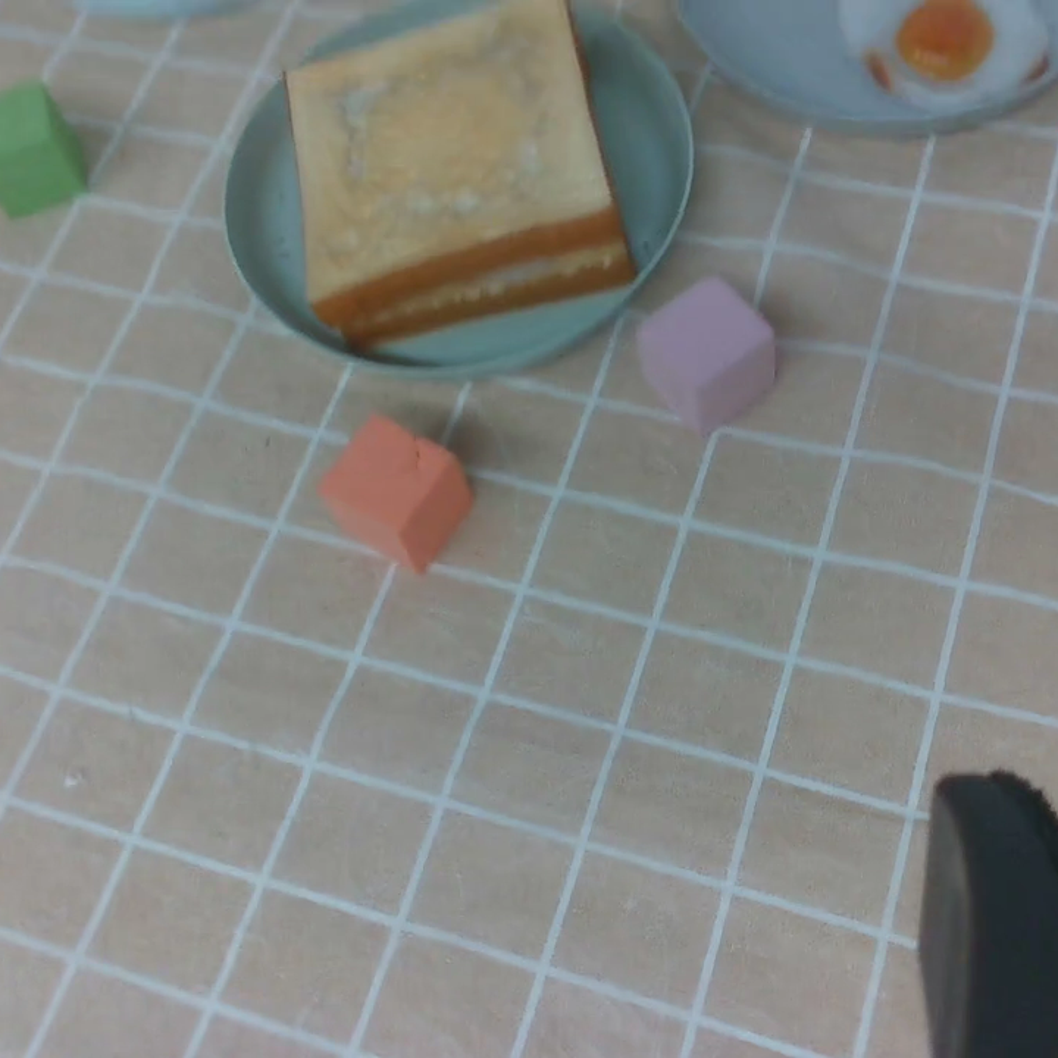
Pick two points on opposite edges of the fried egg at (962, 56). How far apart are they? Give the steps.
Physical size ≈ 7.4 cm
Endpoints: (855, 56), (1046, 56)
Size in the image = 1046 - 855 = 191 px
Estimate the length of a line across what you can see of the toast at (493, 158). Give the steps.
Physical size ≈ 11.4 cm
Endpoints: (303, 206), (597, 133)
Size in the image = sqrt((597 - 303)^2 + (206 - 133)^2) = 303 px
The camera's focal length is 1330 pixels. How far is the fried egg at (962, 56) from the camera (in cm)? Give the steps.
Distance from the camera = focal length * physical size / size in the image = 1330 * 7.4 / 191 = 51.5 cm
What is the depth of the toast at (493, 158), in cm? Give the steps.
Distance from the camera = focal length * physical size / size in the image = 1330 * 11.4 / 303 = 50.0 cm
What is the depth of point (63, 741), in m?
0.461
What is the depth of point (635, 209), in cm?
52.6
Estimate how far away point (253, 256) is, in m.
0.532
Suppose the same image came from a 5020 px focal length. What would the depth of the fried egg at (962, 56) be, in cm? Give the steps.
Distance from the camera = focal length * physical size / size in the image = 5020 * 7.4 / 191 = 194.5 cm
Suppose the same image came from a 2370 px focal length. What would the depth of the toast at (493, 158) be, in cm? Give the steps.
Distance from the camera = focal length * physical size / size in the image = 2370 * 11.4 / 303 = 89.2 cm
